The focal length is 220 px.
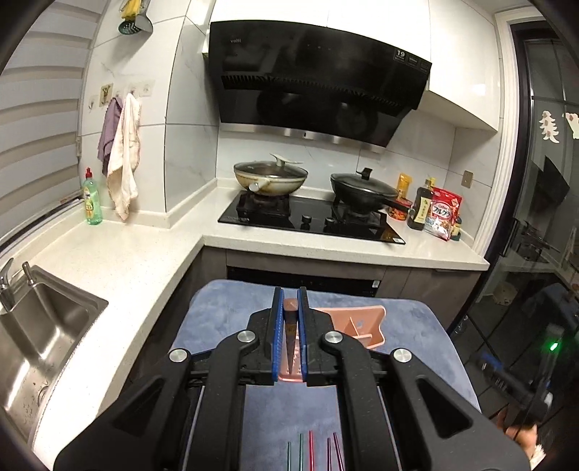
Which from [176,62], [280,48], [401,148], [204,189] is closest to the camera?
[176,62]

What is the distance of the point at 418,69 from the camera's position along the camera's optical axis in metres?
0.593

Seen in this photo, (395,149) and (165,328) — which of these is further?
(395,149)

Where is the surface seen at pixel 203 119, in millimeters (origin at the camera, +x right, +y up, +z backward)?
(-383, 508, -833)

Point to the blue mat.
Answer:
(224, 315)

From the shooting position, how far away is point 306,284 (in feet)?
2.663

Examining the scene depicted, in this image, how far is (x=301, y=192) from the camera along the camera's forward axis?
1224mm

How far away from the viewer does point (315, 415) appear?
291 millimetres

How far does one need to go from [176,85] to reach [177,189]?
0.383m

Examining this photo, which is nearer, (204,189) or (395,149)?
(204,189)

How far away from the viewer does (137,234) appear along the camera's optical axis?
2.048ft

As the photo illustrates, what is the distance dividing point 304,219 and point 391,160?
0.726 m

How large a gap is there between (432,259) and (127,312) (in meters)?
0.995

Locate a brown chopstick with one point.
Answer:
(291, 326)

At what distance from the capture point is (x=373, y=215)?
1.035 metres

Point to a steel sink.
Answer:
(43,318)

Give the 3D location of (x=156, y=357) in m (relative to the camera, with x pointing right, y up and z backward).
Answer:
(-0.327, -0.297, -0.410)

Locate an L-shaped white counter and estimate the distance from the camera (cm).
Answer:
(144, 261), 51.3 cm

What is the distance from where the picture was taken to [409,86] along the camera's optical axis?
2.177 ft

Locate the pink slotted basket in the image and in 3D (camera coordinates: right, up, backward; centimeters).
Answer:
(358,322), at (12.8, -16.4, -38.1)

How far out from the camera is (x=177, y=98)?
0.570 meters

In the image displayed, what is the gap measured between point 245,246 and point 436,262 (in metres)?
0.746
